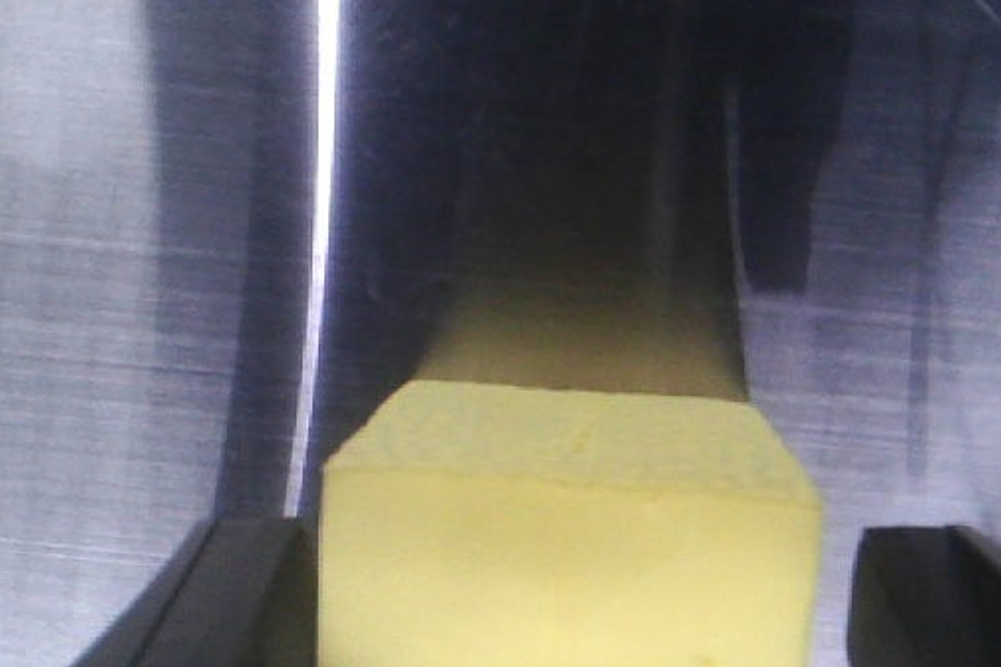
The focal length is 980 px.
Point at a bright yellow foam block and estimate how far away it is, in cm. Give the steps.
Pixel: (570, 576)
Opposite edges: (321, 609), (808, 622)
Size in pixels = √((808 - 321)² + (622 - 609)²) = 487 px
True size ≈ 5.3 cm
Distance from the camera = focal length · true size / size in pixels = 980 · 5.3 / 487 = 10.7 cm
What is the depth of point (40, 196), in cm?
16.4
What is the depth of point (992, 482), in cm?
16.7
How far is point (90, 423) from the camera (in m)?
0.169
